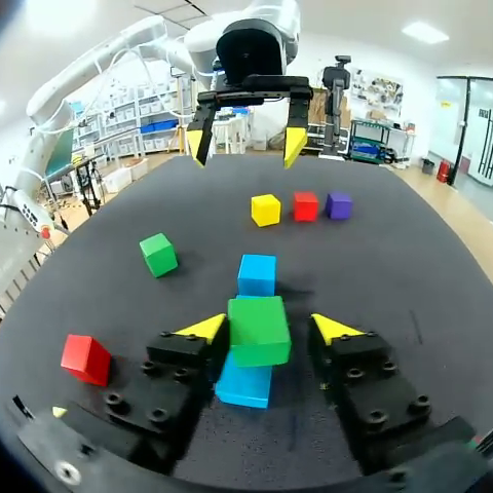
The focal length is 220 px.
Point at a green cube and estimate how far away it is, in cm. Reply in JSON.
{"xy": [257, 318], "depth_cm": 10.4}
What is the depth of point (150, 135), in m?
3.771
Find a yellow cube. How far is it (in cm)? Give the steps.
Position in the image: (266, 207)
Endpoints: (266, 195), (266, 225)
Apparent size = 225 - 195 = 30 px
Real size: about 4.0 cm
Depth = focal length * real size / apparent size = 220 * 4.0 / 30 = 29.3 cm
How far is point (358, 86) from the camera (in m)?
3.191
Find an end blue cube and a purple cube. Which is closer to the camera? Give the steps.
End blue cube: at (257, 274), depth: about 17.3 cm
Purple cube: at (339, 202), depth: about 29.7 cm
Comparison: 17.3 < 29.7
Closer: end blue cube
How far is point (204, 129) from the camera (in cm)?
20.1
